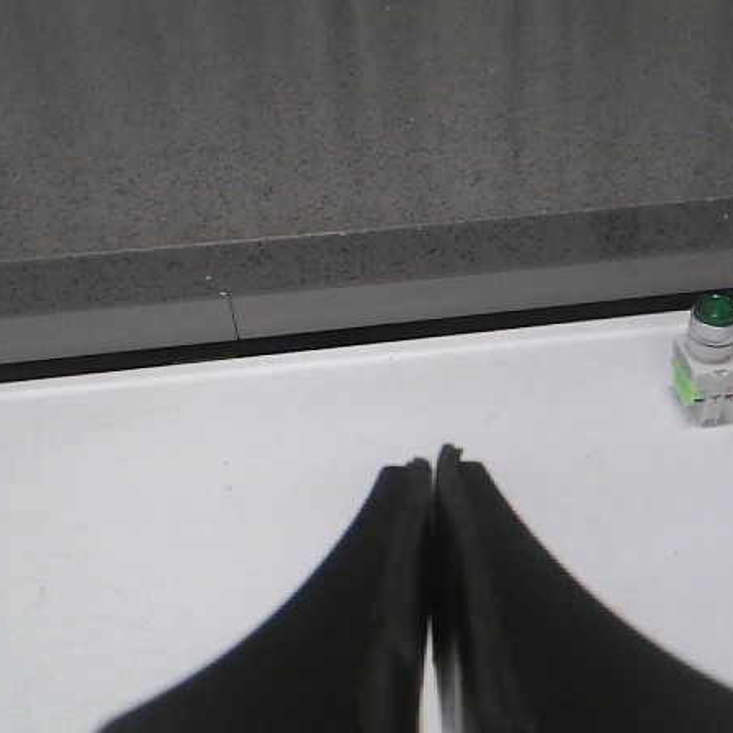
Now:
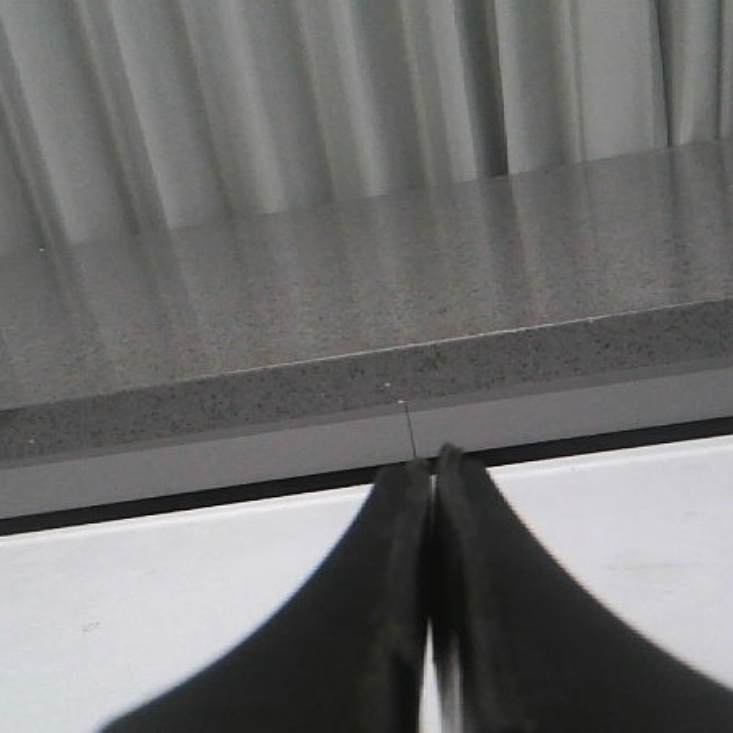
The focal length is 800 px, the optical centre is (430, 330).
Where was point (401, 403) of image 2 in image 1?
[223, 295]
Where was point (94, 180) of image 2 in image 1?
out of view
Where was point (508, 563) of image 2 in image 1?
on the gripper
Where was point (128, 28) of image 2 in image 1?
out of view
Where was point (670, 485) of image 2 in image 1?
[476, 383]
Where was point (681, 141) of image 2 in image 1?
out of view
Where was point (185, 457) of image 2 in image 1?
out of view
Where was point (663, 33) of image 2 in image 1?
out of view
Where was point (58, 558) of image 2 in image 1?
out of view
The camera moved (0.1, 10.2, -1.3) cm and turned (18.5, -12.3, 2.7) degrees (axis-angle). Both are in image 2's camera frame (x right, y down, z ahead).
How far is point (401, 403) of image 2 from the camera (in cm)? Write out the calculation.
Match in image 1: (223, 295)
Lens distortion: small
Without the rotation = (223, 295) rotated by (-18.5, 12.3, -2.7) degrees = (401, 563)
Shift in y = 563 - 403 = 160 px
Pixels from centre = 563 - 330 = 233 px
Depth = (focal length * move down - pixels from centre * move ahead) / shift = (800 * 10.2 - 233 * (-1.3)) / 160 = (8160 - (-302.9)) / 160 = 8462.9 / 160 = 52.9 cm
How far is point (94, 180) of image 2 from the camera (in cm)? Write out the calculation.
Match in image 1: out of view, so can't triangulate
Estimated depth: about 113.9 cm
